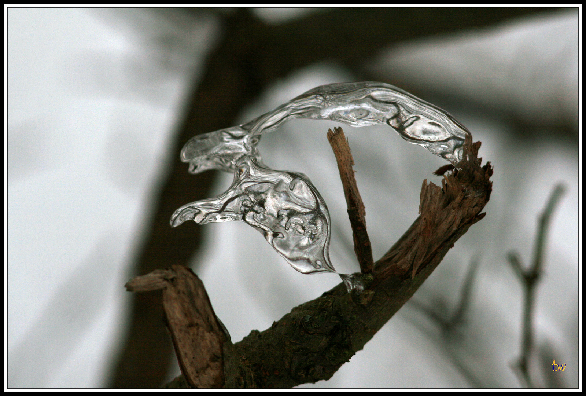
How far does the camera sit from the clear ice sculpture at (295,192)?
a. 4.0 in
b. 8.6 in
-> b
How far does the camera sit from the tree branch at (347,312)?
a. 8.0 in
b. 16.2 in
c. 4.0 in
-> a
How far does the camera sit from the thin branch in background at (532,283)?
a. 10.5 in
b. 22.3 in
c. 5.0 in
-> a
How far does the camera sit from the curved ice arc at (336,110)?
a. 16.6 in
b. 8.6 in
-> b
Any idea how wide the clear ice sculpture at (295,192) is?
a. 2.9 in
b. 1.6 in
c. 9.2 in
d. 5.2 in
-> a
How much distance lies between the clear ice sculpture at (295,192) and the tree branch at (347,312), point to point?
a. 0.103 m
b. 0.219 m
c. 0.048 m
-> c
